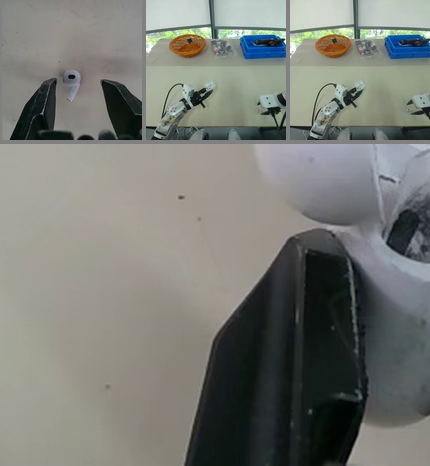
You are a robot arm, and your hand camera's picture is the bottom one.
Q: how far apart the white earbud case seen at column 422, row 332 and the surface at column 60, row 275
A: 0.136m
Q: Tell me which of the surface at column 52, row 383 and the white earbud case seen at column 422, row 332 sits nearer to the lens.
A: the white earbud case seen at column 422, row 332
Q: does the surface at column 372, row 360 exceed 0.2m in distance from the camera
A: no
Q: What is the distance between the camera and the surface at column 336, row 205?
A: 0.070m
